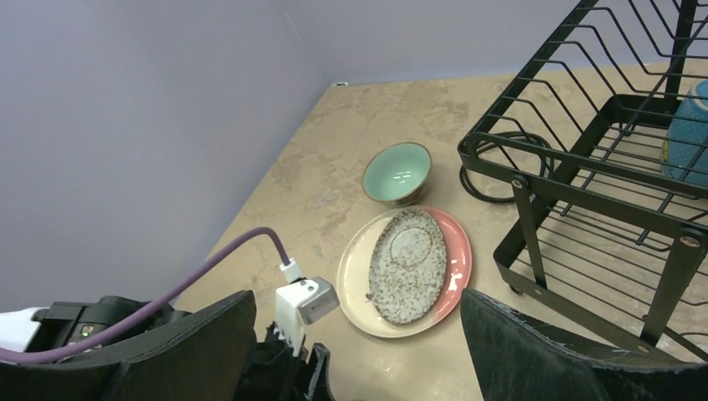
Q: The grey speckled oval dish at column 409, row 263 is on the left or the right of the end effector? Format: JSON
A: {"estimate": "right"}
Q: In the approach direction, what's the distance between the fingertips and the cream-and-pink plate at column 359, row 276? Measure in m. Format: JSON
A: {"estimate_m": 0.255}
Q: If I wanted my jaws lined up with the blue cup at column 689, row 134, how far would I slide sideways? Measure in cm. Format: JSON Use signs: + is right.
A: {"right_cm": 33.0}
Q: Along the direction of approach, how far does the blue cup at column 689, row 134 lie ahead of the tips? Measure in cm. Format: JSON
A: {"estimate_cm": 22.0}
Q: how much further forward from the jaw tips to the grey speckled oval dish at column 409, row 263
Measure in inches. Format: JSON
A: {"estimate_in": 9.7}
